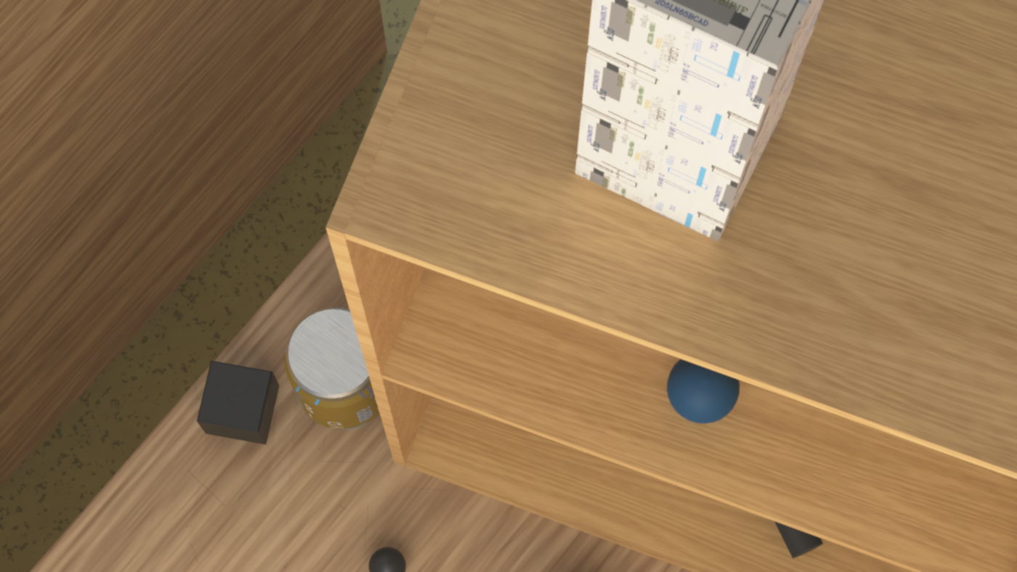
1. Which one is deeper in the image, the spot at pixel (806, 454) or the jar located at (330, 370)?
the jar located at (330, 370)
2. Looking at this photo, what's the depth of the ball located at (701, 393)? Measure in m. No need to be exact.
1.1 metres
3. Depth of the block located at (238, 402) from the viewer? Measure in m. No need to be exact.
1.4 metres
